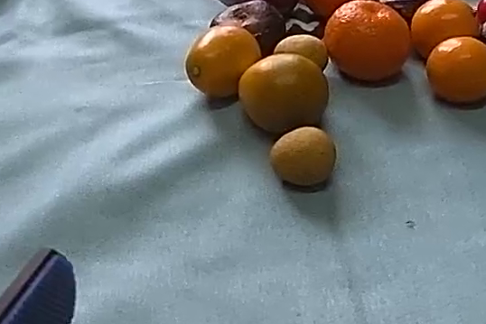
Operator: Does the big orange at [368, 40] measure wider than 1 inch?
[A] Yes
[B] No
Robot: A
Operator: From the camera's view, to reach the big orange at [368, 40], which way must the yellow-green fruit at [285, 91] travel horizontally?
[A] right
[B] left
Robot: A
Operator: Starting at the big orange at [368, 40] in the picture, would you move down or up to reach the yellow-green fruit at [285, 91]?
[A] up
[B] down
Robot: B
